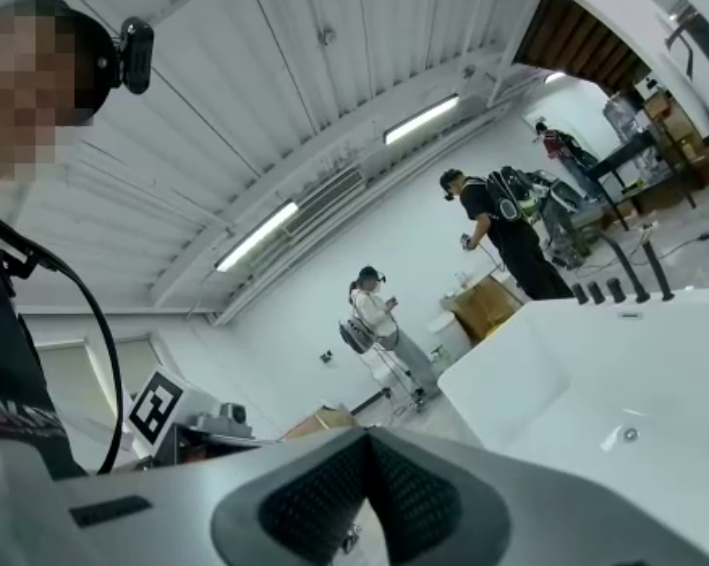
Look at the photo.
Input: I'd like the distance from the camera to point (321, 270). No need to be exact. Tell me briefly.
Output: Approximately 3.6 meters.
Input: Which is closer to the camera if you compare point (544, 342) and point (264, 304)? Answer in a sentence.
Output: Point (544, 342) sits closer.
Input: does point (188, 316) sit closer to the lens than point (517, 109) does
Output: yep
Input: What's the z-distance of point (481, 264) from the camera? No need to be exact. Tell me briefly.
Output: Close to 3.4 meters.
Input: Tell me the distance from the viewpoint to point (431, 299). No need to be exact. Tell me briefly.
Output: Maybe 3.4 meters.
